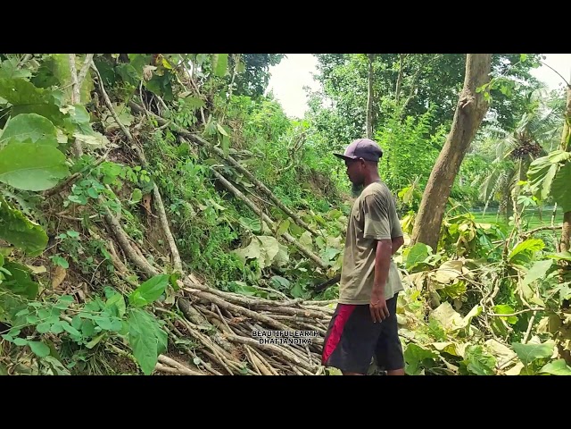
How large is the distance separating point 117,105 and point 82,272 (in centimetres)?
93

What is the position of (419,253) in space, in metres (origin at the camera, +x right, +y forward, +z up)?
(0.73, 3.05, -0.21)

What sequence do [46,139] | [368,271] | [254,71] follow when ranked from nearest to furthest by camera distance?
1. [46,139]
2. [368,271]
3. [254,71]

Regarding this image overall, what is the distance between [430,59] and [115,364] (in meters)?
2.04

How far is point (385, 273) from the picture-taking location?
229 cm

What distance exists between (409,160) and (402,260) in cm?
55

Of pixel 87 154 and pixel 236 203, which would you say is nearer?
pixel 87 154

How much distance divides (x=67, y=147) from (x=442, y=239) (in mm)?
2070

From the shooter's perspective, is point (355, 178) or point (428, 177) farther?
point (428, 177)

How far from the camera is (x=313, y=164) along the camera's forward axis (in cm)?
298

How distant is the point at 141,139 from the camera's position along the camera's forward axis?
3.00 meters

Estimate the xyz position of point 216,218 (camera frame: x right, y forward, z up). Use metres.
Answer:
(-0.38, 3.06, -0.02)

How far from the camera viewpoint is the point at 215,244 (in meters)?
2.94

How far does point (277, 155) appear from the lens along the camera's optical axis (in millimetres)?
3156

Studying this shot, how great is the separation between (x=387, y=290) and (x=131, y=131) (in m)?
1.59

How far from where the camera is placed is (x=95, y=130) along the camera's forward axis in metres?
2.88

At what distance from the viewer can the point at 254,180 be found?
10.5ft

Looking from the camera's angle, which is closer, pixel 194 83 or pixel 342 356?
pixel 342 356

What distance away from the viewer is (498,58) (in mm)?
2729

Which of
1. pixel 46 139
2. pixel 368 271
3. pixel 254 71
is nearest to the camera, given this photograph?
pixel 46 139

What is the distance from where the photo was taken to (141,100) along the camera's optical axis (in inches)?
119

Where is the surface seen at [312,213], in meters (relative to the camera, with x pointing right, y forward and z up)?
(0.15, 3.09, 0.01)

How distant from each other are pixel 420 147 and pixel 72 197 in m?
1.80
